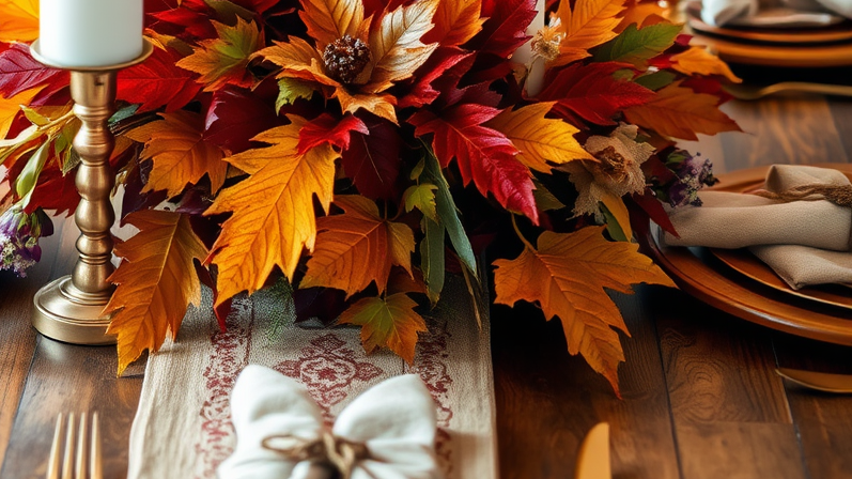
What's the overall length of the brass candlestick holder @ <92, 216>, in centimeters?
Approximately 14 centimetres.
